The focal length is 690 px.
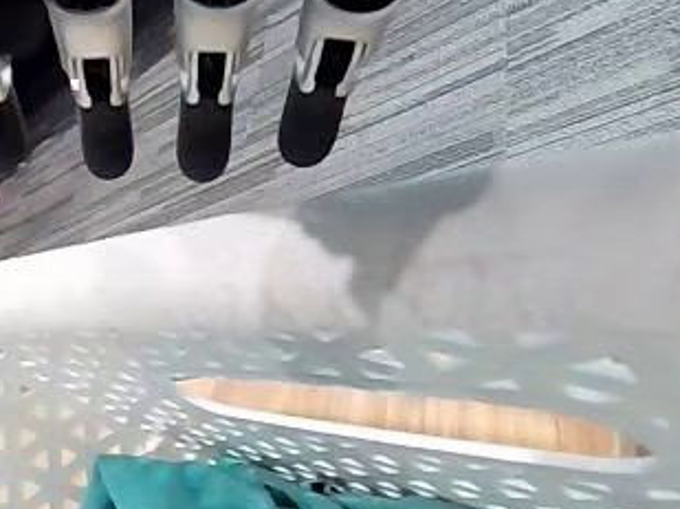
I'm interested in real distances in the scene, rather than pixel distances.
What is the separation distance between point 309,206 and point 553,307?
57 mm

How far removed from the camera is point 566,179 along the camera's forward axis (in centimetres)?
12.4

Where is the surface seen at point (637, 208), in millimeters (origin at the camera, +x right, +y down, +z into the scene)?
(43, -6, 117)

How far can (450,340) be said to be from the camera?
5.59 inches

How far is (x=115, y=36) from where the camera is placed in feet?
0.49

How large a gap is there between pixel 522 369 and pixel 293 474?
11.8 cm

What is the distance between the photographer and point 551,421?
0.525ft

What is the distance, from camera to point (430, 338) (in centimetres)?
14.4

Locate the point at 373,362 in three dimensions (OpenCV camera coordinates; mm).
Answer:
(7, 25, 161)

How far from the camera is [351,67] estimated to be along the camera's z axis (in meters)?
0.15

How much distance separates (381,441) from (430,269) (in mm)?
66

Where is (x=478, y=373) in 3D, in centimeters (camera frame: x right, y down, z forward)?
(2.8, 2.5, 15.0)

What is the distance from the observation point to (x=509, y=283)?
0.424ft

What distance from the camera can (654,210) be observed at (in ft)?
0.38

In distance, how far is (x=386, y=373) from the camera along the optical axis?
16.4 cm
